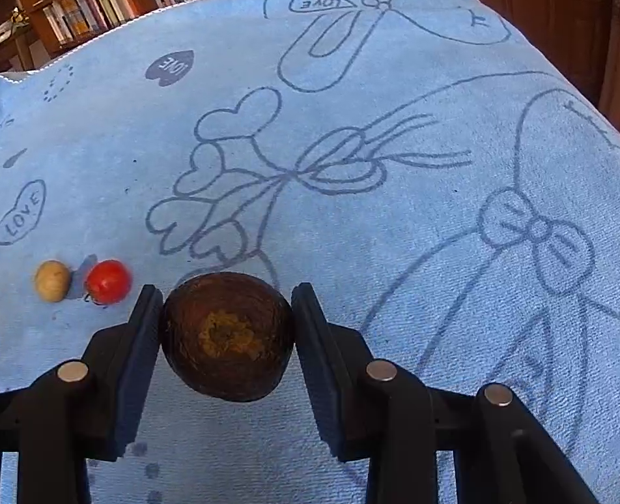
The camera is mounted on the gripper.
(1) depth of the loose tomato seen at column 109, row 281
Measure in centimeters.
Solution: 21.3cm
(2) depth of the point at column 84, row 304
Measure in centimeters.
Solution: 22.5cm
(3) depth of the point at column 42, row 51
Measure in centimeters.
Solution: 161.9cm
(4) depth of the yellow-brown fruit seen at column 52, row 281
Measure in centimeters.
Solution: 22.0cm
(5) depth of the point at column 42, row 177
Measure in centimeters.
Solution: 32.2cm
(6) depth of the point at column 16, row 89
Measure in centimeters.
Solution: 47.4cm
